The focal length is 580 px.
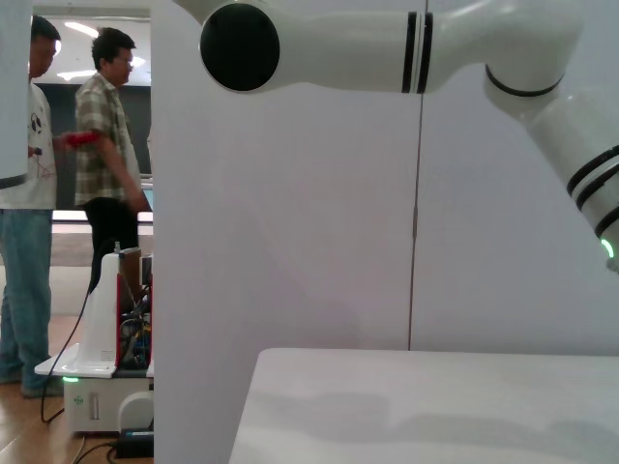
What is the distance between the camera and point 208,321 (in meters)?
0.857

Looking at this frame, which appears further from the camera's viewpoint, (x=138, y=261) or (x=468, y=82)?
(x=138, y=261)

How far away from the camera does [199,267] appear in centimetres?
84.8

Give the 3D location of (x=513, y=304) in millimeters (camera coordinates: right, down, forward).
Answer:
(280, 100, 837)

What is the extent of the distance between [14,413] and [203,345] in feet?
5.376

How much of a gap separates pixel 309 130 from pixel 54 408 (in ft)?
6.059

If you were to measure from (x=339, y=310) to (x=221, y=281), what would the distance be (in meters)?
0.178

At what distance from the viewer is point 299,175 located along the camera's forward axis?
0.823 meters

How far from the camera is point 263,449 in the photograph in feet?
1.819

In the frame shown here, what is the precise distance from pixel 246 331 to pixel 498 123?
0.460 metres

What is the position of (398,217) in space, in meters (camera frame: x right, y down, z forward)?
(0.117, -0.023, 0.825)

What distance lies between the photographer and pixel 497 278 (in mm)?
833

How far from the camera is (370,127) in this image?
31.88 inches

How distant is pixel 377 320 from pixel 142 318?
59.68 inches

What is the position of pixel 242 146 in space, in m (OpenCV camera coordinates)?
(-0.103, -0.122, 0.820)

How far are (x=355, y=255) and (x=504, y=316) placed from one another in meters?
0.230

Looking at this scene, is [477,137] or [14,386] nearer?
[477,137]

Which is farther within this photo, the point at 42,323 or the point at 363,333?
the point at 42,323

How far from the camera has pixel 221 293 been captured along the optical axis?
2.792 ft

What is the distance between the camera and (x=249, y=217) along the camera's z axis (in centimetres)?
83.5

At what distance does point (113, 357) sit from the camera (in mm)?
2200
